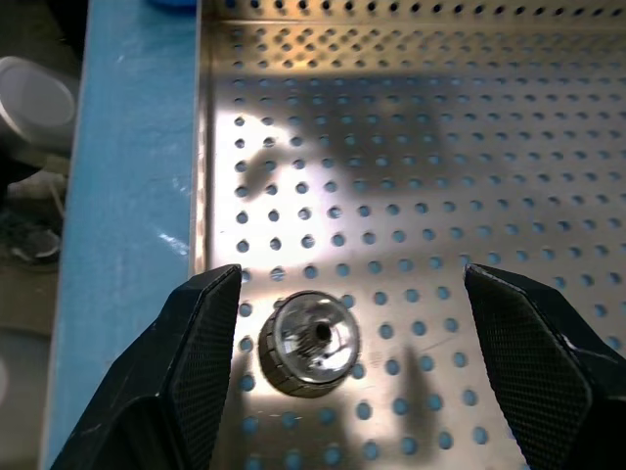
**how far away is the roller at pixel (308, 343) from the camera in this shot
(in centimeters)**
13.0 cm

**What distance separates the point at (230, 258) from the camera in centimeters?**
16.5 cm

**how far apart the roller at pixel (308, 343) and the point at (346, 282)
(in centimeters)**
4.0 cm

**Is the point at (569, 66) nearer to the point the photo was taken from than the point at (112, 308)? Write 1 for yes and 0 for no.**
0

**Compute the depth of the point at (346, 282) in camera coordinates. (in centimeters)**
16.3 cm

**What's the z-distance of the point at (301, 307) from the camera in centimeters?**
13.5 cm

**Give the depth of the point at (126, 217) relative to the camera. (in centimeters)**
17.0 cm

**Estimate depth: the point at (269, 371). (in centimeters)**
14.3 cm

